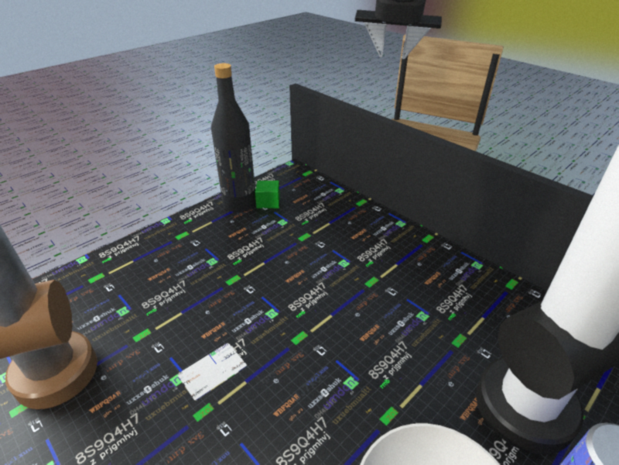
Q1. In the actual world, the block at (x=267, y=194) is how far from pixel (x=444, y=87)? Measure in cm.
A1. 135.7cm

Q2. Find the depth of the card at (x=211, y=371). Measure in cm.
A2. 62.2cm

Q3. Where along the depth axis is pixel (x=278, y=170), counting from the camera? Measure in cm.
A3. 107.0cm

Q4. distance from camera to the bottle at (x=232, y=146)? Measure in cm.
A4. 83.3cm

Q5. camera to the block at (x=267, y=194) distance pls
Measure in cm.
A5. 92.0cm

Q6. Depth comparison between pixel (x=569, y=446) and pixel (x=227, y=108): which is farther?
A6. pixel (x=227, y=108)

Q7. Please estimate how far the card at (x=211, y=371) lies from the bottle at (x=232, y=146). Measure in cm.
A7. 42.7cm

